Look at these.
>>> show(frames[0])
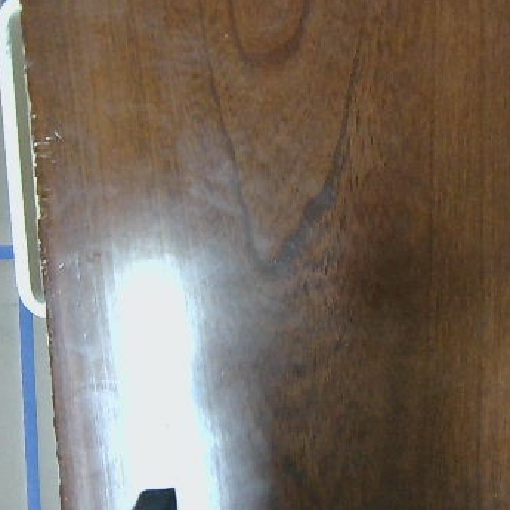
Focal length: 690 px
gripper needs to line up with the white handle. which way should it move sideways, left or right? left
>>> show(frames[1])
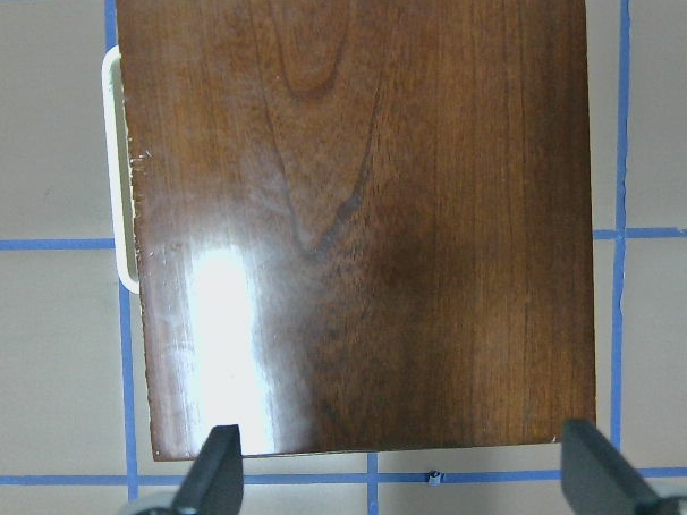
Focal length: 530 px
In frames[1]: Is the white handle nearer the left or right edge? left
